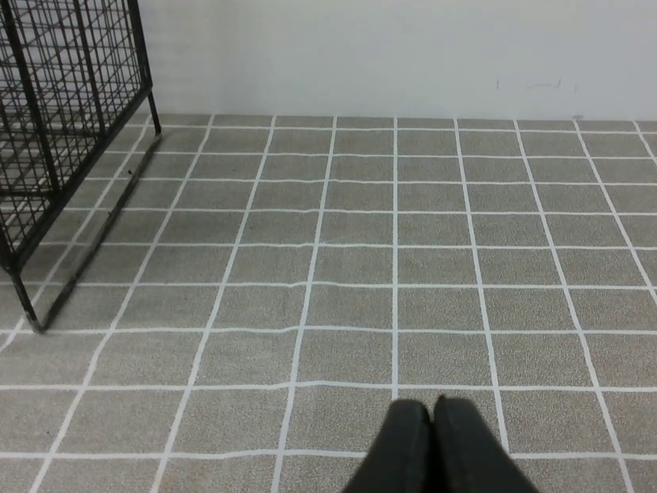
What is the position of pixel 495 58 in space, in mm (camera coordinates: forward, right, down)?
(545, 129, -145)

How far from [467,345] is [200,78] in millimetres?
325

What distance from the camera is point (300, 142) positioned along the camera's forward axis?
0.546m

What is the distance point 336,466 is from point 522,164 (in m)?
0.292

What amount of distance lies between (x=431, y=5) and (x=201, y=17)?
16.8 cm

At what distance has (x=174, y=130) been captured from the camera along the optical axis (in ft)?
1.858

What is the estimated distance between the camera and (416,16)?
0.529 meters

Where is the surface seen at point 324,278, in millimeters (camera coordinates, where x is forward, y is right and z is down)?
(413, -2, 18)

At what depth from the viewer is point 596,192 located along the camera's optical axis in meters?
0.479

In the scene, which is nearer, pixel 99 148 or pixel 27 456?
pixel 27 456

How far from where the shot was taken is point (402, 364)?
354 millimetres

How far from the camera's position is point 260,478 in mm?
303

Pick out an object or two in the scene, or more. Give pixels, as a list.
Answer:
- rack (24,127)

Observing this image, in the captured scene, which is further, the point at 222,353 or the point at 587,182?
the point at 587,182

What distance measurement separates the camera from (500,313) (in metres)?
0.383

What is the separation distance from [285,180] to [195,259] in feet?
0.334

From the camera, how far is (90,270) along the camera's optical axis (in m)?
0.424

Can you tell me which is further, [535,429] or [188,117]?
[188,117]
